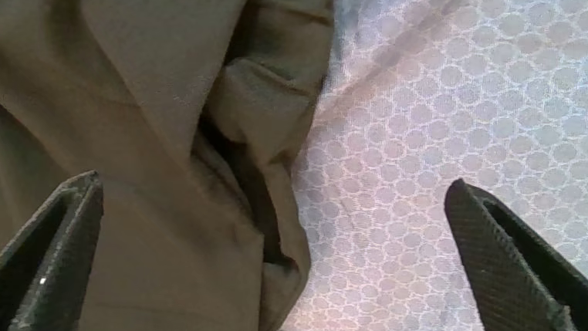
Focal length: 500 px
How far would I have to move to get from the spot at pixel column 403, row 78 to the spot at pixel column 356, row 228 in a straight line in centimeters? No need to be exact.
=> Roughly 6 centimeters.
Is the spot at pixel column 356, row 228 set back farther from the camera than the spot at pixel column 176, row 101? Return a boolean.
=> True
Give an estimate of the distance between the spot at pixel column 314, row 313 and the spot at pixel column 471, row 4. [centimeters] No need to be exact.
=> Roughly 14 centimeters.
